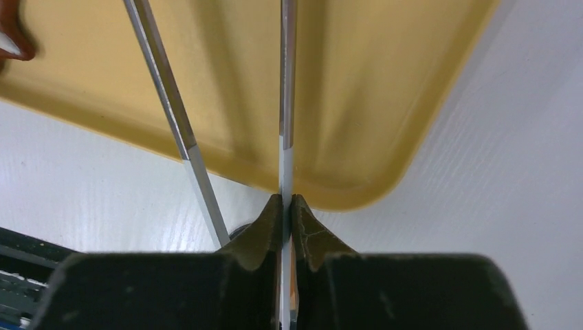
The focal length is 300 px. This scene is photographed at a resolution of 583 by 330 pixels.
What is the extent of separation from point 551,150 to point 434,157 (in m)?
0.06

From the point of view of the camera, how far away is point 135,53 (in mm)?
145

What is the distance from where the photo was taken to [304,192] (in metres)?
0.16

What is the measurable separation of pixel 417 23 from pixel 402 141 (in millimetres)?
53

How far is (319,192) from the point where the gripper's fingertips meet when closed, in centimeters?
2.2

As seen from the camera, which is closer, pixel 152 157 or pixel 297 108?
pixel 297 108

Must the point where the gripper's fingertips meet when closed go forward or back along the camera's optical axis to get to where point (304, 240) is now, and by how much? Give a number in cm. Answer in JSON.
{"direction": "back", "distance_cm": 6.3}

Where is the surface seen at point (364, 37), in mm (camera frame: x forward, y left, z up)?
(132, -33, 57)

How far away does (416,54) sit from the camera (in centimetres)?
13.2

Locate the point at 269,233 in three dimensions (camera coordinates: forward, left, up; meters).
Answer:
(0.093, 0.006, -0.021)

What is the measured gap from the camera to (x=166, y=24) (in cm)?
13.8

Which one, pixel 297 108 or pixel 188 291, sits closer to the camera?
pixel 188 291

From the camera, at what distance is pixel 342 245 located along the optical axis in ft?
0.28

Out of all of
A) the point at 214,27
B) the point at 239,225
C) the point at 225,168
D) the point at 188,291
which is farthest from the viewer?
the point at 239,225

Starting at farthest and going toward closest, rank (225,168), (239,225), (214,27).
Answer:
(239,225), (225,168), (214,27)

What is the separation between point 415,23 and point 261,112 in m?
0.08

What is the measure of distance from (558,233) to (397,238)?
0.09 meters

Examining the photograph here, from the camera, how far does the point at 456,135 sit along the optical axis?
0.15 meters

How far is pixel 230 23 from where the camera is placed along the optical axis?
135 millimetres

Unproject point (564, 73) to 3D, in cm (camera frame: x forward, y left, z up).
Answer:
(13.1, -12.2, 4.1)

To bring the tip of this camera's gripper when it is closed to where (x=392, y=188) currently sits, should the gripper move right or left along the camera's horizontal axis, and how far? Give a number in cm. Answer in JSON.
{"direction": "right", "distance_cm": 5.3}

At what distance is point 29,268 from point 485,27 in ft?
1.05

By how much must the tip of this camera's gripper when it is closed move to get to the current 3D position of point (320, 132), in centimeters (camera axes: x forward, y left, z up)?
(0.2, -1.7, 3.4)

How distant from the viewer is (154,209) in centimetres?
18.5

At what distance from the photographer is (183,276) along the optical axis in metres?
0.03

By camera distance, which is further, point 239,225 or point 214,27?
point 239,225

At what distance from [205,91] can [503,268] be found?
0.20 m
